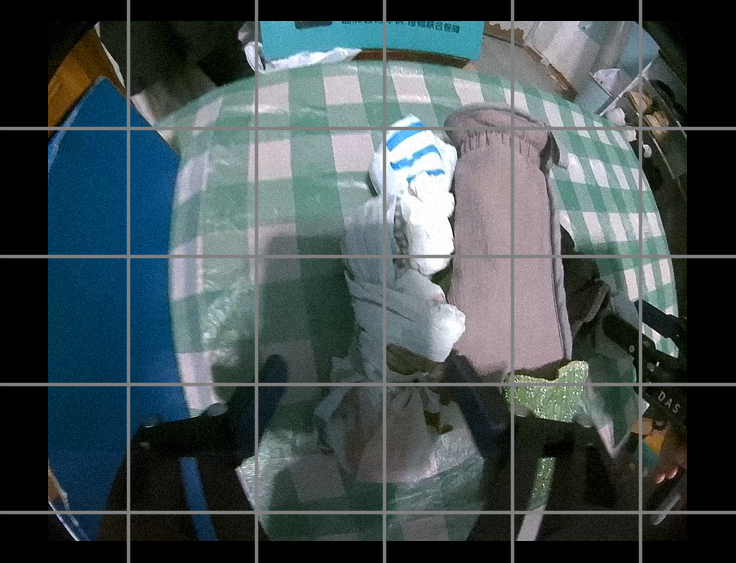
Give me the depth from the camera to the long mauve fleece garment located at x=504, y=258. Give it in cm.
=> 11.4 centimetres
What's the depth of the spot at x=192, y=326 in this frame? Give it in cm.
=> 12.4 centimetres
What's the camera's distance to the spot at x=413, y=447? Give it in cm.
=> 9.4 centimetres
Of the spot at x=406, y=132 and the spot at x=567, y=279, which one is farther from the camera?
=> the spot at x=567, y=279
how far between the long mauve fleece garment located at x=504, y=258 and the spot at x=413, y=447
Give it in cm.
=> 10.0 centimetres
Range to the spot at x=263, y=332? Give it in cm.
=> 13.2 centimetres
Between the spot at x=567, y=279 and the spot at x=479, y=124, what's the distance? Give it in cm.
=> 12.1 centimetres
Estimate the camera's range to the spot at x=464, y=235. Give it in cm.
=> 12.5 centimetres
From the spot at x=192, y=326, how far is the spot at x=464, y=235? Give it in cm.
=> 16.4 centimetres
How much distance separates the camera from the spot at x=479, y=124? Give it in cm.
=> 12.2 centimetres
